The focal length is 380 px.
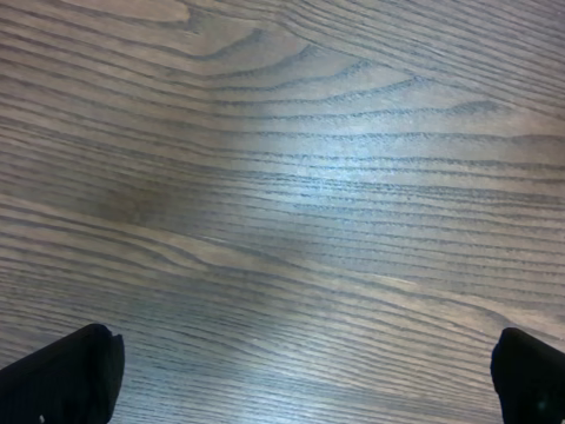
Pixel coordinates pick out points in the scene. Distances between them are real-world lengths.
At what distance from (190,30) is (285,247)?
0.13 meters

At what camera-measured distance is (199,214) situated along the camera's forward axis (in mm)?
218

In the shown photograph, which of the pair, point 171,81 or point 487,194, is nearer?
point 171,81

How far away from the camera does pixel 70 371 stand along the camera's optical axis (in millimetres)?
80

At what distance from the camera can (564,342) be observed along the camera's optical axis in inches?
9.65

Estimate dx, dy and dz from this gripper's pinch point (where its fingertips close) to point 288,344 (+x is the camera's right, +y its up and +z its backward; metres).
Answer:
(0.001, -0.046, -0.134)

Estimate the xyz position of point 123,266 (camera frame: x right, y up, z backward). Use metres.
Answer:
(-0.089, -0.031, -0.217)

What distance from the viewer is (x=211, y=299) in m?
0.22

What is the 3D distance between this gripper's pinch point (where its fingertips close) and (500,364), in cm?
5.1

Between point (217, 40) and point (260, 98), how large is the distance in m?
0.04

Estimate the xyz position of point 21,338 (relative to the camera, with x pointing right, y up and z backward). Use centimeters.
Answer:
(-14.5, -7.0, -21.6)

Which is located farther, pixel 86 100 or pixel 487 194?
pixel 487 194

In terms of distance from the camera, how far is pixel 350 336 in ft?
0.76

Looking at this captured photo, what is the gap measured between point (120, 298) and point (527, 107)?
0.27 metres

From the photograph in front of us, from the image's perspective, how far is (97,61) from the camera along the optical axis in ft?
0.68

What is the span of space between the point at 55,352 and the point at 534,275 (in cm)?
26.4

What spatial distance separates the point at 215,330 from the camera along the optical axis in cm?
22.5

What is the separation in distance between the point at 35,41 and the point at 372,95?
18.3 cm

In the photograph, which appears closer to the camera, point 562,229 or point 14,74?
point 14,74

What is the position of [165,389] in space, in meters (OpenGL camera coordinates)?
(-0.069, -0.104, -0.226)

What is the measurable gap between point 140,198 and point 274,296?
3.71 inches

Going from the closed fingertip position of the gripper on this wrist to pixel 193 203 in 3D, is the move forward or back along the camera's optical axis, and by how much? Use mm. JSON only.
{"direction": "forward", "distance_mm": 122}

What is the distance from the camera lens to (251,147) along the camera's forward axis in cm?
21.7

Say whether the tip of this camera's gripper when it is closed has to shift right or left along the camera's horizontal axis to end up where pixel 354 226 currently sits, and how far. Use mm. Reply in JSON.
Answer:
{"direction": "right", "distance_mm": 40}

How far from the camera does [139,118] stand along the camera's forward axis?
211mm
